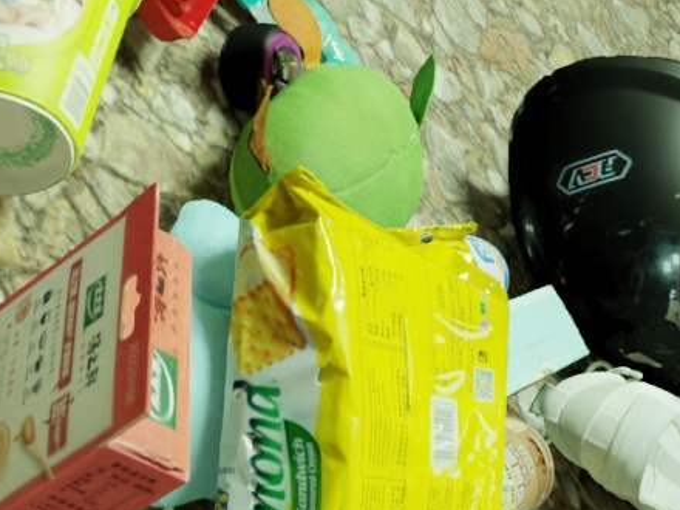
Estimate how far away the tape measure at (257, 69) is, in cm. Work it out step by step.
Edges: (252, 23), (252, 113)
Real size: about 5.7 cm
Size in pixels = 113 - 23 = 90 px
Focal length: about 1420 px
Depth = focal length * real size / size in pixels = 1420 * 5.7 / 90 = 89.9 cm
